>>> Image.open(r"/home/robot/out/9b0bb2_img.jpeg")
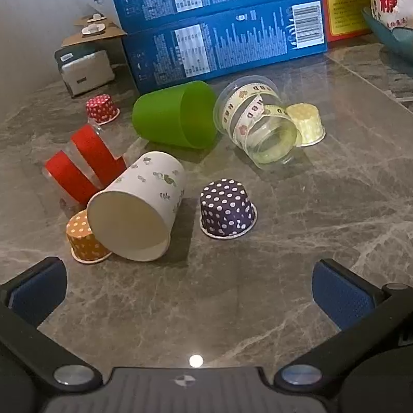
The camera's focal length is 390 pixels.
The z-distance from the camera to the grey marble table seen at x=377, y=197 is 0.306 m.
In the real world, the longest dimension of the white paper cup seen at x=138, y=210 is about 0.094 m.
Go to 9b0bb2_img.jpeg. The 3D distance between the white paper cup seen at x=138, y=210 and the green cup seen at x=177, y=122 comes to 0.135 m.
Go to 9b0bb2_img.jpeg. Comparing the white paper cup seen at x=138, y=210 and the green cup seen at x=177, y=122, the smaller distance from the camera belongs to the white paper cup.
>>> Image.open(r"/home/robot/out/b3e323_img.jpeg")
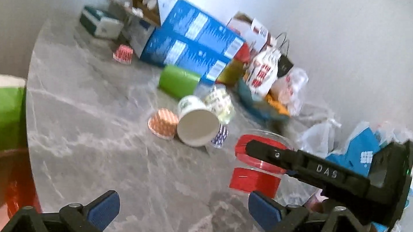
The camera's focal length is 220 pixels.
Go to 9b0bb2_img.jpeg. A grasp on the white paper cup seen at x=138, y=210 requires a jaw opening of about 0.062 m.
